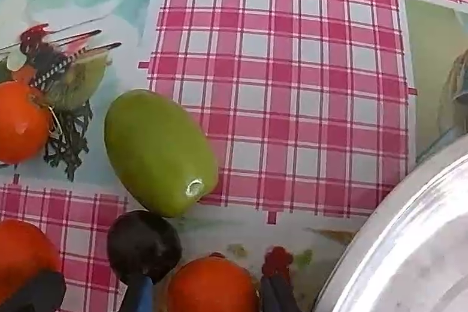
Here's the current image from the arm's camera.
Placing a thin print of this photo face up on a lightbox and looking down, which side would the smaller orange located at (11, 251) appear on: right or left?
Left.
Were the smaller orange located at (11, 251) exchanged with an item placed at the very middle of the picture, in which direction, right or left, would the item be carried?
Left.
